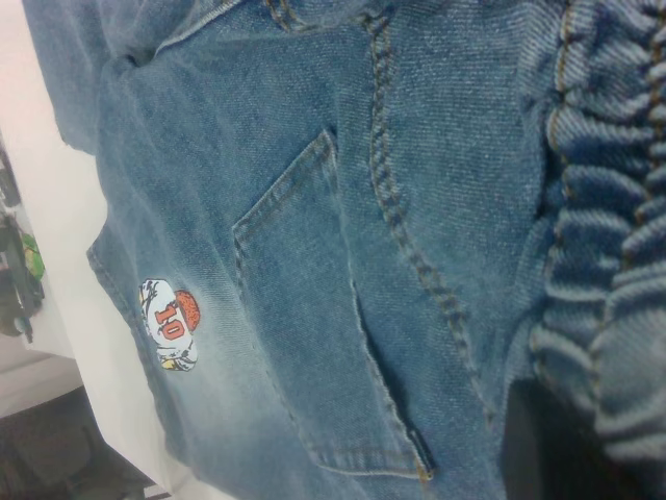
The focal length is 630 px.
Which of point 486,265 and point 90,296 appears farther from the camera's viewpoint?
point 90,296

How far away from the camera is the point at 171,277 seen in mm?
374

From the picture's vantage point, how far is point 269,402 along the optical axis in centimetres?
32.6

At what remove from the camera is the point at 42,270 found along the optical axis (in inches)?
66.70

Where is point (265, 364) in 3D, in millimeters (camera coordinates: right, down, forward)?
(-30, 54, 312)

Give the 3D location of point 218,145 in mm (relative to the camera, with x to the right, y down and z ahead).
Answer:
(-48, -48, 278)

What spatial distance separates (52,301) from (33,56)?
131.6 cm

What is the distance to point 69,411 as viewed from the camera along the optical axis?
73.81 inches

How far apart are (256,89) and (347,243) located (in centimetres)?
7.0

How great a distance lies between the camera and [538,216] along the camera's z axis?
0.504ft

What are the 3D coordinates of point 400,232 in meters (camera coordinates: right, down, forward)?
(0.022, -0.007, 0.195)

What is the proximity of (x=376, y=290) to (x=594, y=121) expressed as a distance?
99mm

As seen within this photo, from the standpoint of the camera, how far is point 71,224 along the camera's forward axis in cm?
64.4

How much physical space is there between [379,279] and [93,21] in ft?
0.831

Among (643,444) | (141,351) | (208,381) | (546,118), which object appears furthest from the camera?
(141,351)

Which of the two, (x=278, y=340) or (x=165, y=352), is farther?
(x=165, y=352)

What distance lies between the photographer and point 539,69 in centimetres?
14.1

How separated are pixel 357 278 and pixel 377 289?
0.010 meters

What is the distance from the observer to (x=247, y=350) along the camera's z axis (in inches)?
12.91

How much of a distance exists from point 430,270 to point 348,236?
39mm

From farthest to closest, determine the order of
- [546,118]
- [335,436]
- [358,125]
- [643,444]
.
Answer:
1. [335,436]
2. [358,125]
3. [546,118]
4. [643,444]

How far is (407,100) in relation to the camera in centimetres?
17.8
